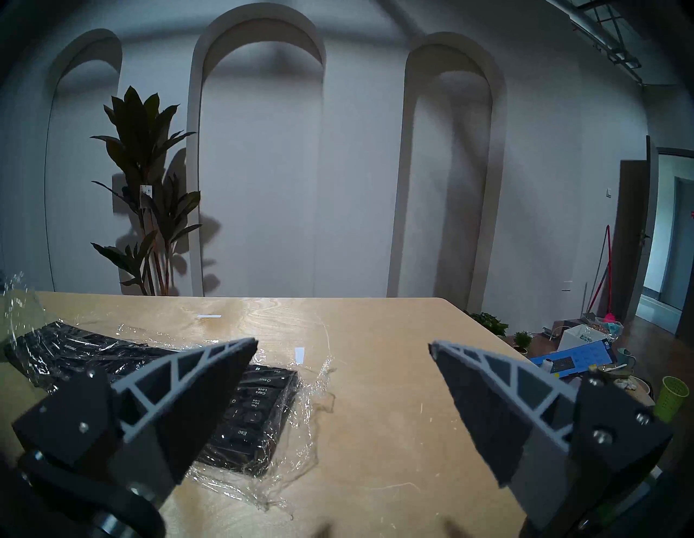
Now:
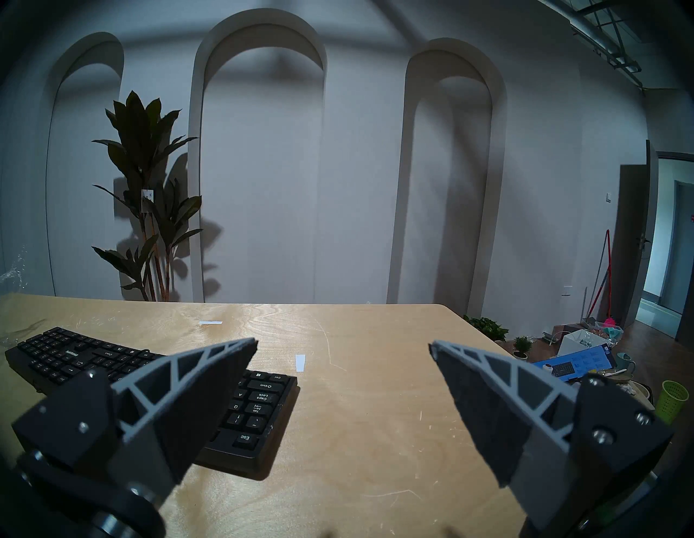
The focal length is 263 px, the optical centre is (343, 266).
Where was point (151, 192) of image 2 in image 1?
[150, 188]
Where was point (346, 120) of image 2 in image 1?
[346, 115]
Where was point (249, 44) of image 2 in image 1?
[247, 39]
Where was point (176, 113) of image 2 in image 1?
[174, 108]
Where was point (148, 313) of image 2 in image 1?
[148, 307]
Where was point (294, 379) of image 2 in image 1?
[294, 373]
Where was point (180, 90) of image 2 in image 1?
[179, 85]
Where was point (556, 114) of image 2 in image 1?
[556, 108]
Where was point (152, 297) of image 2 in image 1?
[151, 293]
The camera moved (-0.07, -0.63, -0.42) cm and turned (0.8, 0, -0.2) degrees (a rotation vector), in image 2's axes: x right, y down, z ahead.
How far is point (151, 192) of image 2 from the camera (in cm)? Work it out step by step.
Same point in image 1: (150, 188)
Lens distortion: too large to triangulate
Estimated depth ≈ 135.3 cm
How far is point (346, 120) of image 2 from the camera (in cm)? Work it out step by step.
Same point in image 1: (346, 115)
Lens distortion: small
Without the rotation = (346, 115) rotated by (-0.8, 0, 0.2) degrees = (346, 120)
Disparity in x = 346 − 346 = 0 px, too small to triangulate
Estimated depth ≈ 159.9 cm
